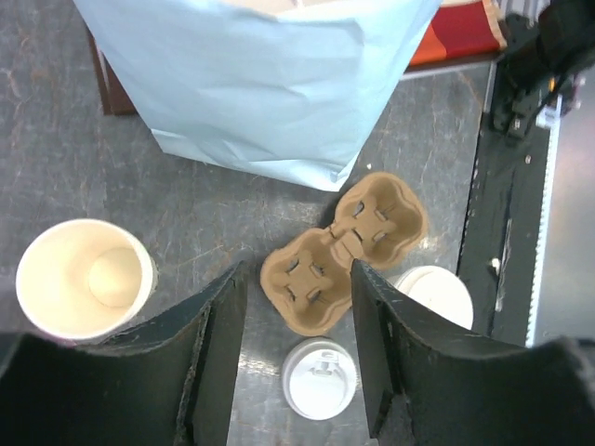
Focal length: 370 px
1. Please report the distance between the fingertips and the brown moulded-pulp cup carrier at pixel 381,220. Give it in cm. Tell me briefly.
About 34.1 cm straight-line.
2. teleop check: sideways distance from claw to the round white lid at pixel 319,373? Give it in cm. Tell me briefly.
2.1 cm to the right, more or less.
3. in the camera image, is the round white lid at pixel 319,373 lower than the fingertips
Yes.
